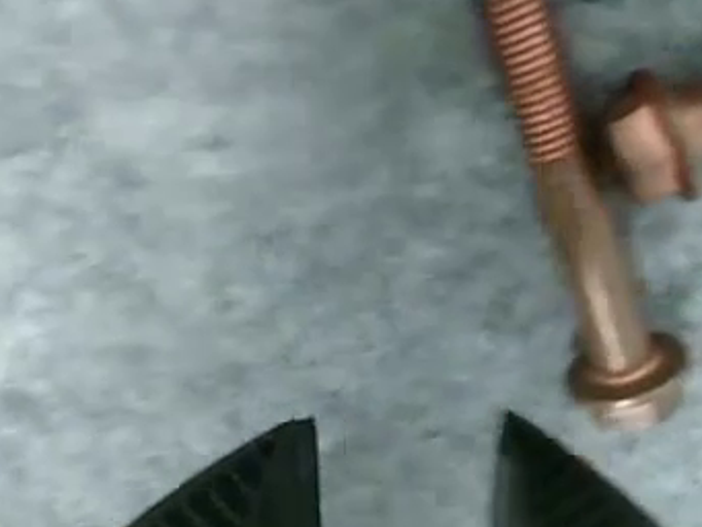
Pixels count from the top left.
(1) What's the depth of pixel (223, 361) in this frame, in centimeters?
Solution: 16.5 centimeters
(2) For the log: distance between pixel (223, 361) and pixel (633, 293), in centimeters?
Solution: 7.1 centimeters
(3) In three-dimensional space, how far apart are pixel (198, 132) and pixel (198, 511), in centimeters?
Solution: 6.2 centimeters
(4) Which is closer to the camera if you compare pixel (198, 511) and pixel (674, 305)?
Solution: Pixel (198, 511)
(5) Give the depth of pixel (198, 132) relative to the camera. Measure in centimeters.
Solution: 14.7 centimeters
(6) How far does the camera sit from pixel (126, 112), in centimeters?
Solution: 14.6 centimeters
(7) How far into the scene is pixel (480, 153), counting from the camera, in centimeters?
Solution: 14.7 centimeters
